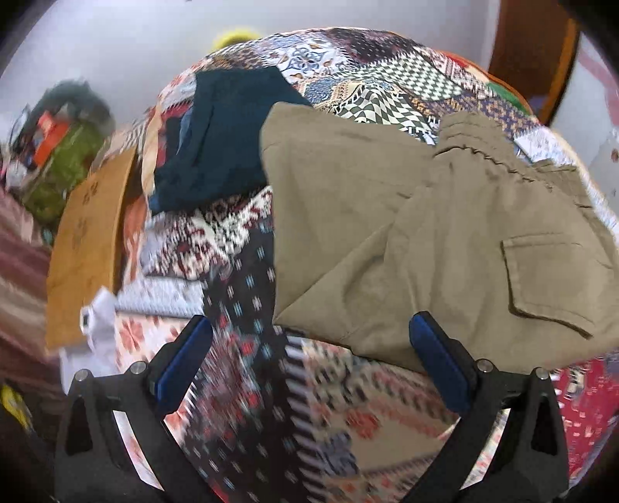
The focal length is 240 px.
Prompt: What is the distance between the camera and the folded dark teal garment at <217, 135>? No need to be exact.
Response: 304 mm.

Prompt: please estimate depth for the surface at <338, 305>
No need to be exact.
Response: 119 mm.

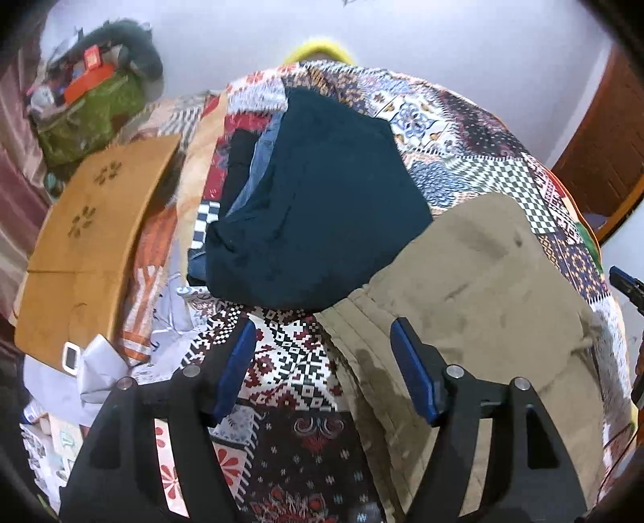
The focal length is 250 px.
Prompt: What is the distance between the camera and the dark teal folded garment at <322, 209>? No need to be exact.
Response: 260 mm.

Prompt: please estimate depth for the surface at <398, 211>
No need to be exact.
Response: 279 mm.

